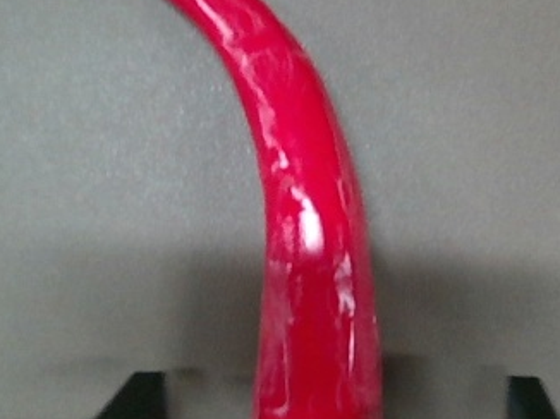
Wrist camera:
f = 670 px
Query: Distance from camera: which is greater, the surface at column 201, row 134 or the surface at column 308, row 383?
Result: It would be the surface at column 201, row 134.
Query: What distance is there between the surface at column 425, row 404 and the chili at pixel column 298, row 224?
Result: It's about 2.3 inches.
Query: Give me the direct distance from the surface at column 286, row 81 to the surface at column 418, row 169.
Result: Roughly 1.6 inches in a straight line.
Query: depth of the chili at pixel column 298, row 224
Result: Roughly 5.8 inches from the viewpoint.
Query: distance camera the surface at column 248, row 26
Result: Approximately 6.1 inches.
